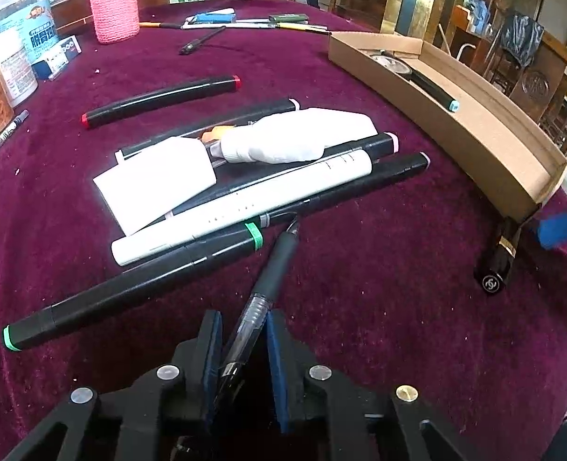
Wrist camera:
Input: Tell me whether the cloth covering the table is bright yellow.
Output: No, the cloth is a dark maroon or purple.
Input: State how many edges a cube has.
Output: A cube has 12 edges.
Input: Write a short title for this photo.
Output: Markers on a maroon tablecloth
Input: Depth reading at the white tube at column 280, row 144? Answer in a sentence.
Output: The camera is 14.3 centimetres from the white tube at column 280, row 144.
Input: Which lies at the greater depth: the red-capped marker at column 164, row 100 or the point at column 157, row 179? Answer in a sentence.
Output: The red-capped marker lies farther out.
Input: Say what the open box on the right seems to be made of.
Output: It seems to be made of cardboard.
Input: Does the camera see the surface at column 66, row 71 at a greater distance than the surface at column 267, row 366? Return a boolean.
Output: true
